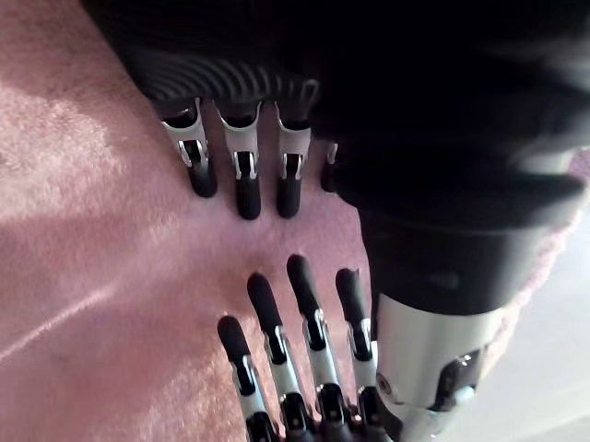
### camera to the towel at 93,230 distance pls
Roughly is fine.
Around 167 millimeters.

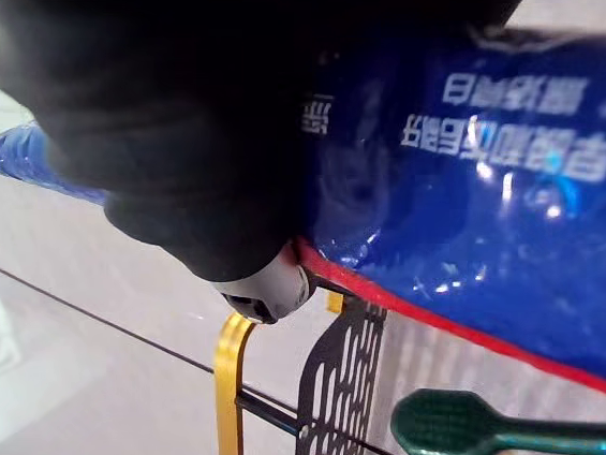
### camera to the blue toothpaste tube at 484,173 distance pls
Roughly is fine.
Around 50 millimeters.

